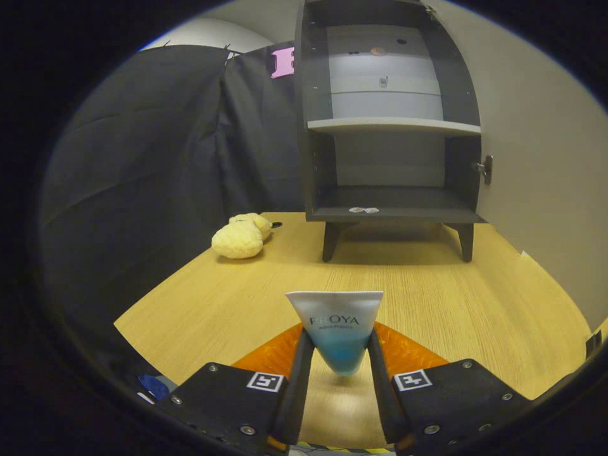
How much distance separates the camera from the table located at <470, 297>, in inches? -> 9.8 inches
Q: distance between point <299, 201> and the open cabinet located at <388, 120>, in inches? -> 26.2 inches
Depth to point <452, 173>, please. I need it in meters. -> 0.435 meters
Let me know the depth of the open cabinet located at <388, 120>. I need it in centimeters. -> 28.8 centimeters
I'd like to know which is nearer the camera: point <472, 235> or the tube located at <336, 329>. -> the tube located at <336, 329>
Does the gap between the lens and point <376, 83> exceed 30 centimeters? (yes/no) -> yes
